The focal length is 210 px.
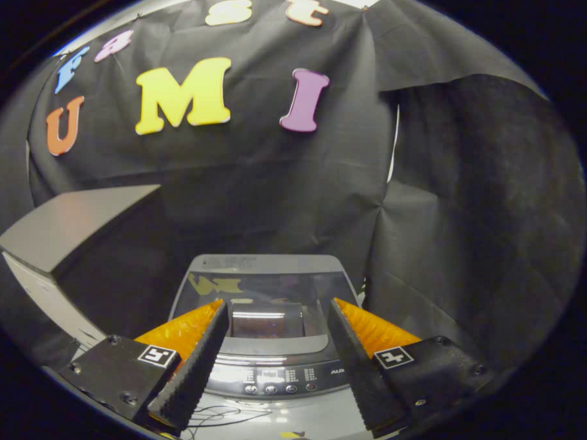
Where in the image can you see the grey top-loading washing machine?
(267,324)

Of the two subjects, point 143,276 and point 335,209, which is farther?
point 335,209

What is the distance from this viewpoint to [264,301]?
42.7 centimetres

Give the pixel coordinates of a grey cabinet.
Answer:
(70, 227)

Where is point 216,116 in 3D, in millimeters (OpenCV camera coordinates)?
(-250, -395, 574)

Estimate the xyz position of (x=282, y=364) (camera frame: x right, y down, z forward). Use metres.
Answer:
(-0.016, 0.292, 0.281)

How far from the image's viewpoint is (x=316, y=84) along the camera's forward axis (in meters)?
0.582

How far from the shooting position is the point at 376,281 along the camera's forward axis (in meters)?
0.806

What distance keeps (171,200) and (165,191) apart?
48mm

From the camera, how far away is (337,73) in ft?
1.850

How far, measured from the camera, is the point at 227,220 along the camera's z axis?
0.812 meters

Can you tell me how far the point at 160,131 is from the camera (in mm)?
544

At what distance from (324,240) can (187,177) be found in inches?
25.27

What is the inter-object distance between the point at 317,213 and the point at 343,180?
194 millimetres

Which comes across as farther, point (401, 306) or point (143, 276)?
point (401, 306)

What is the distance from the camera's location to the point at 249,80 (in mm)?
531

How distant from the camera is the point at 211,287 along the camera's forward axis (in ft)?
1.343

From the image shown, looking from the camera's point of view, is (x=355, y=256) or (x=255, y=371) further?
(x=355, y=256)

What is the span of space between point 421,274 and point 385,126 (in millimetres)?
635
